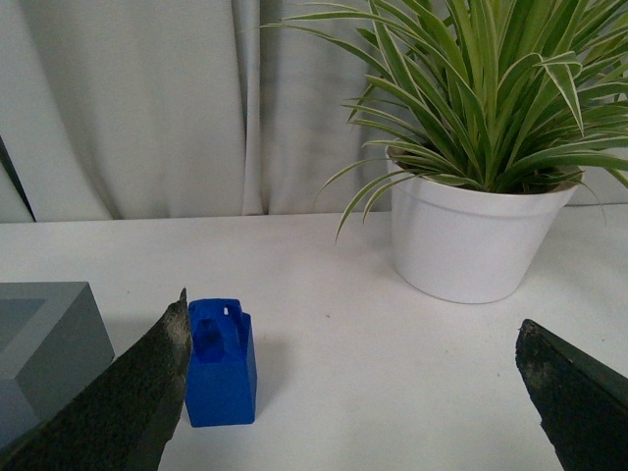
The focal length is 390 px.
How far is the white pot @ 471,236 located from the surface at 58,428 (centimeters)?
Roughly 34.7 cm
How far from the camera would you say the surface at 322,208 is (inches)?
Roughly 22.9 in
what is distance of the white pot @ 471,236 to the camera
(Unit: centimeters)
Roughly 35.4 cm
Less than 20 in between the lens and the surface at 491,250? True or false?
True
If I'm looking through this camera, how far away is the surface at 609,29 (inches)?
Roughly 12.2 in
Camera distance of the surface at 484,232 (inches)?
Roughly 13.7 in
